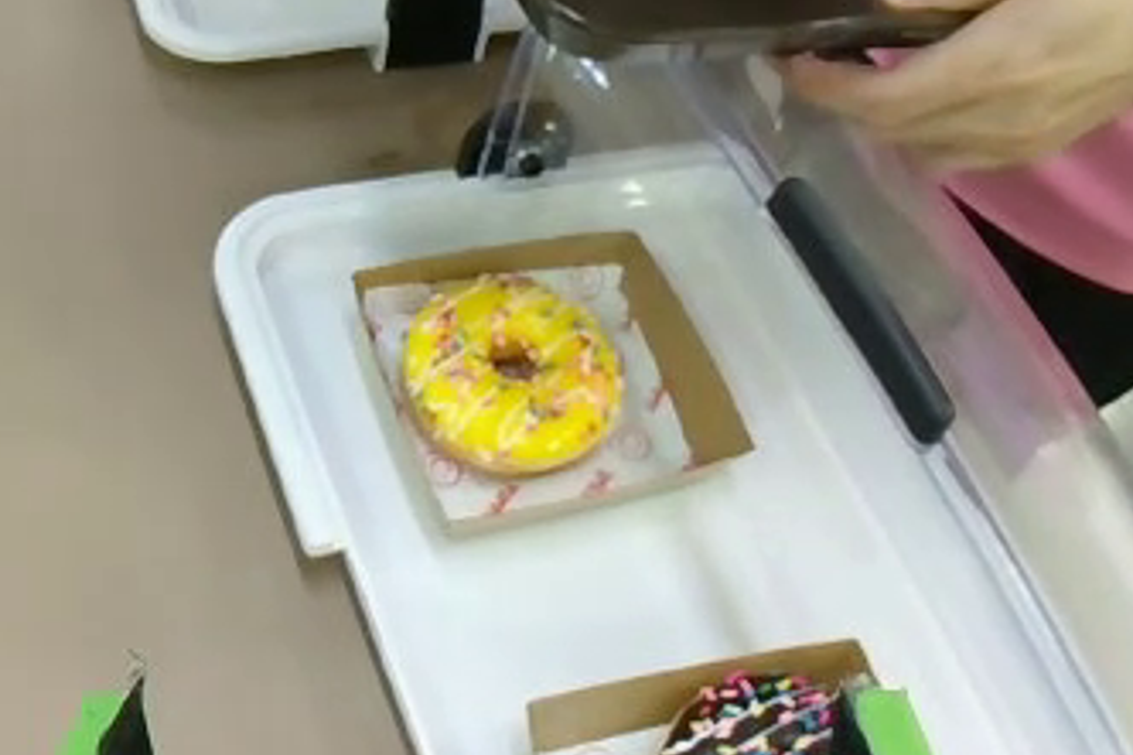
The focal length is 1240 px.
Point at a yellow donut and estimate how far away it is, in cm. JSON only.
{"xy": [513, 374], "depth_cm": 51.5}
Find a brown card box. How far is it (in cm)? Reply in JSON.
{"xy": [718, 435], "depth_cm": 52.1}
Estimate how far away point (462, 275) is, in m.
0.553
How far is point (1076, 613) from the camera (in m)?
0.502
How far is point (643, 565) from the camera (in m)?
0.500
